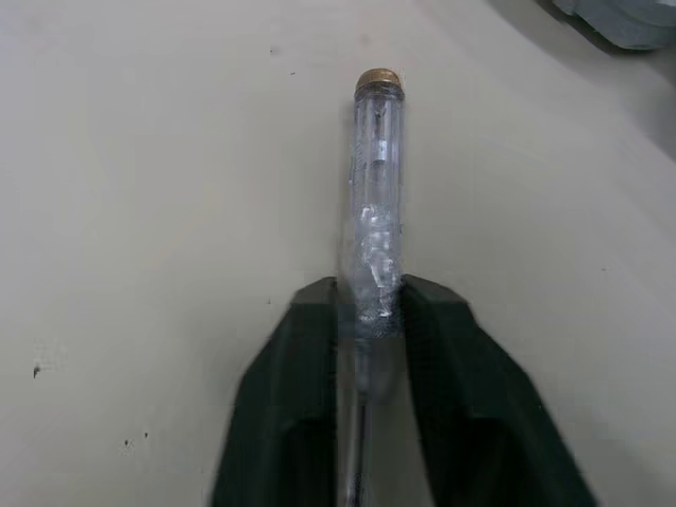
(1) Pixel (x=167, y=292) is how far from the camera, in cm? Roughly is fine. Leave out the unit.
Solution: 11
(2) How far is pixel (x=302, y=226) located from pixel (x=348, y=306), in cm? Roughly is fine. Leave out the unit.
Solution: 3
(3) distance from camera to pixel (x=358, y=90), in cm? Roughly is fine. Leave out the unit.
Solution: 12
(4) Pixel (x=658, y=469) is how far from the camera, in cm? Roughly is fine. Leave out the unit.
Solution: 9
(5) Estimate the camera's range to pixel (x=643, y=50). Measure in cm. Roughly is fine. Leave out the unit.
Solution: 12
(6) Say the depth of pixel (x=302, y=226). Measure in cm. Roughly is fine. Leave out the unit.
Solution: 11
